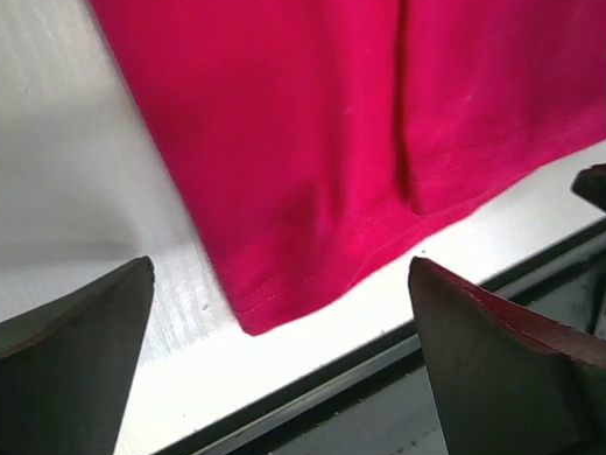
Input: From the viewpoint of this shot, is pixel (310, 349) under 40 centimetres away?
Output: yep
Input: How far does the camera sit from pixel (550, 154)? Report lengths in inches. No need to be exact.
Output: The depth is 9 inches.
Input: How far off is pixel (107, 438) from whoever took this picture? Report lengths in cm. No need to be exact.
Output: It's about 11 centimetres away.
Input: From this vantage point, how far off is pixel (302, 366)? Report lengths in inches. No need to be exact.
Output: About 9 inches.
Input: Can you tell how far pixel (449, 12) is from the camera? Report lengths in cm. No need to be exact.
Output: Estimated at 17 centimetres.
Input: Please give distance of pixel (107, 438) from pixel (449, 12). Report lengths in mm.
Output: I get 175 millimetres.
